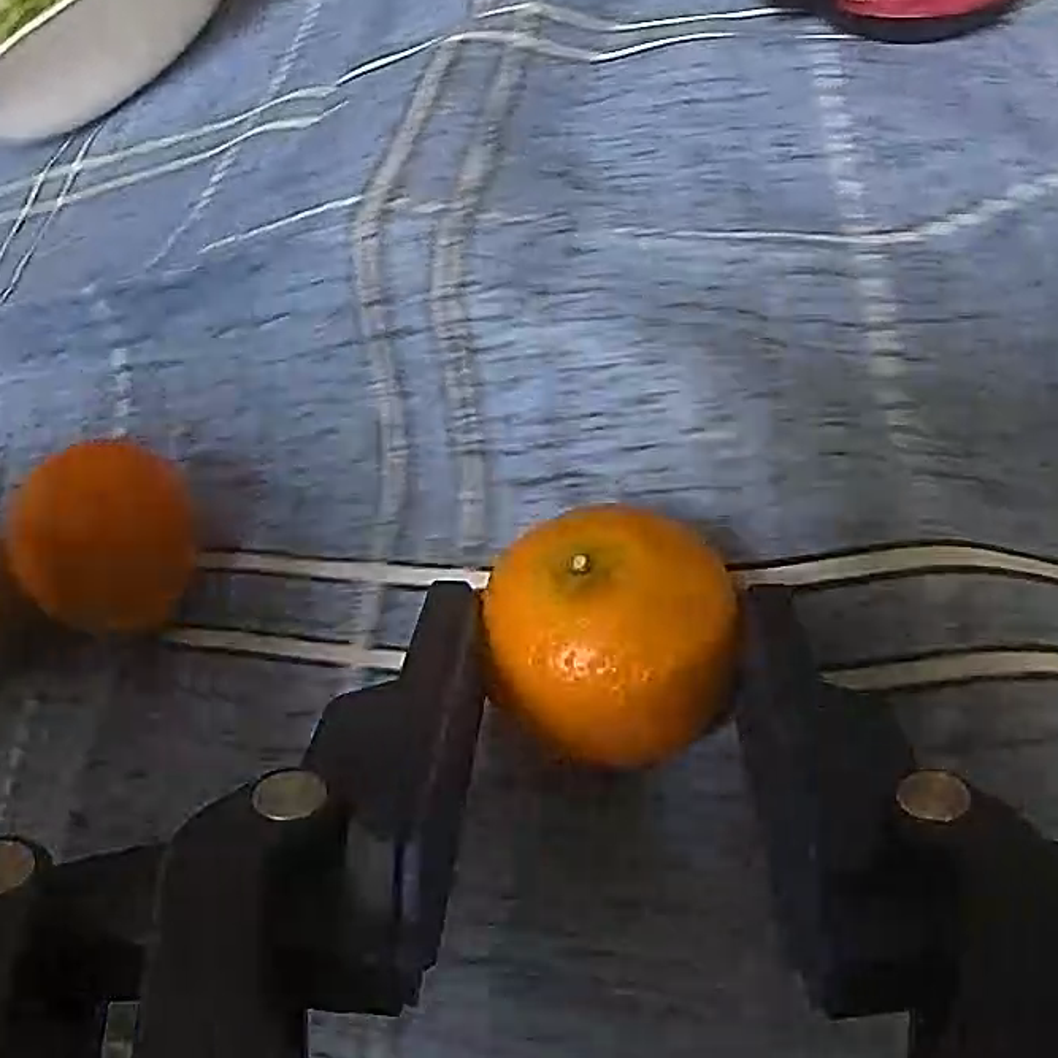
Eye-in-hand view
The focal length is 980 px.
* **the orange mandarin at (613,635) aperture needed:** 2.9 cm.
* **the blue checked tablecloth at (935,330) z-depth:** 14.7 cm.
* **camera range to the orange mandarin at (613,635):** 10.5 cm.
